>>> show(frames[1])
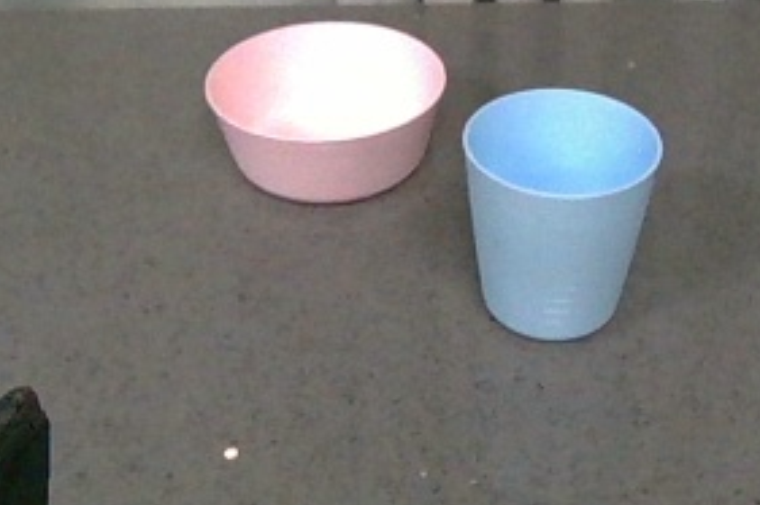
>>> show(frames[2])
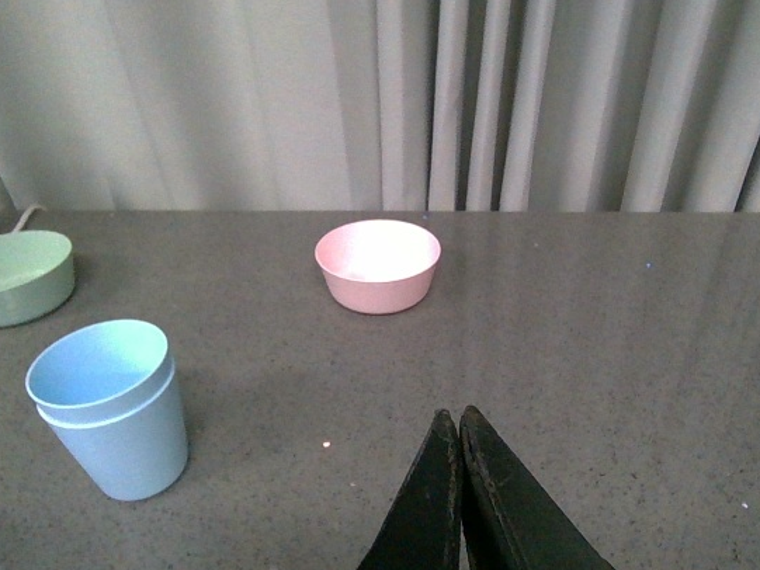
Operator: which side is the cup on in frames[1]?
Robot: right
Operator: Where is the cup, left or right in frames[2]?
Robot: left
